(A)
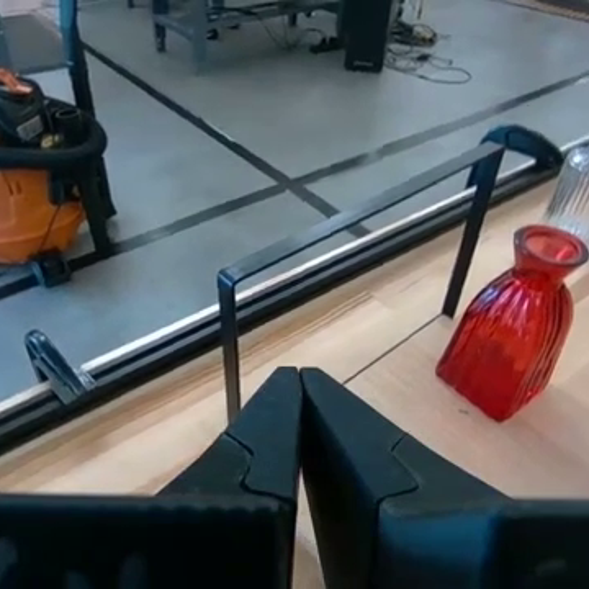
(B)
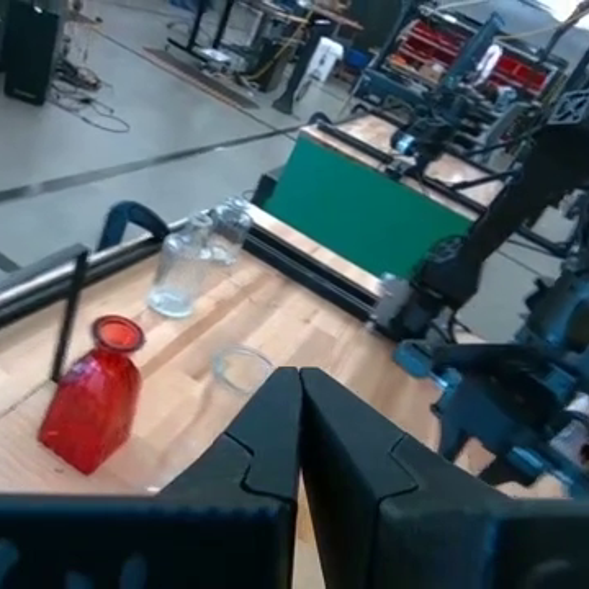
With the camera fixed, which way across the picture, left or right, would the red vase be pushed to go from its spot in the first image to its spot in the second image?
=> left
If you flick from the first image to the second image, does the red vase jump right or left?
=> left
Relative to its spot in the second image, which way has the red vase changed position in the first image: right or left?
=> right
